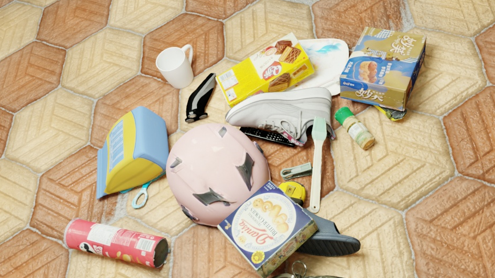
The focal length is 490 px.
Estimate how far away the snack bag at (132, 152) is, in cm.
120.3
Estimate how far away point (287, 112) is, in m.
1.09
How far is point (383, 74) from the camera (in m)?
1.13
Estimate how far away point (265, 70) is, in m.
1.21
